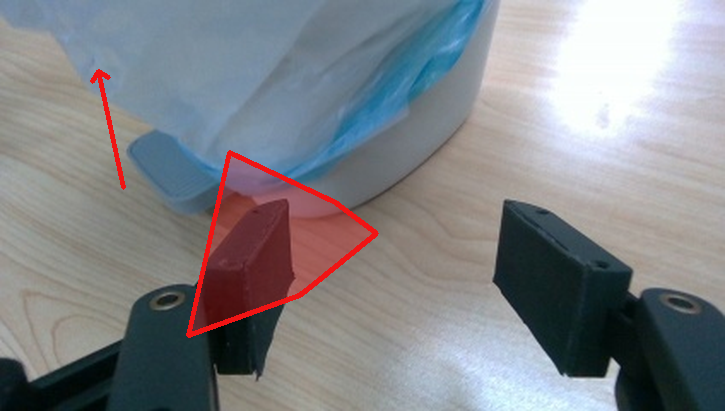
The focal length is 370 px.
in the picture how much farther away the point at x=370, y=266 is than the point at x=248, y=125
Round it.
The point at x=370, y=266 sits 4 centimetres further back.

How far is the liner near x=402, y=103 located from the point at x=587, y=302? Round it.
Just about 9 centimetres.

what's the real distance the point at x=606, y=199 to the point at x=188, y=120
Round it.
Best guess: 20 centimetres.

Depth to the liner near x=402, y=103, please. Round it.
14 centimetres from the camera.

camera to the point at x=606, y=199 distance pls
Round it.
I'd say 19 centimetres.

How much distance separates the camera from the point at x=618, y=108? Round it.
23 centimetres.

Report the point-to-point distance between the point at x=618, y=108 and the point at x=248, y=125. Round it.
Approximately 22 centimetres.

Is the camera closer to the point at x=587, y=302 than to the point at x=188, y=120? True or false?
true

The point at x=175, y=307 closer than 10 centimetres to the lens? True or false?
true

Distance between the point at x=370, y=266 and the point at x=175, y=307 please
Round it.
About 12 centimetres apart.

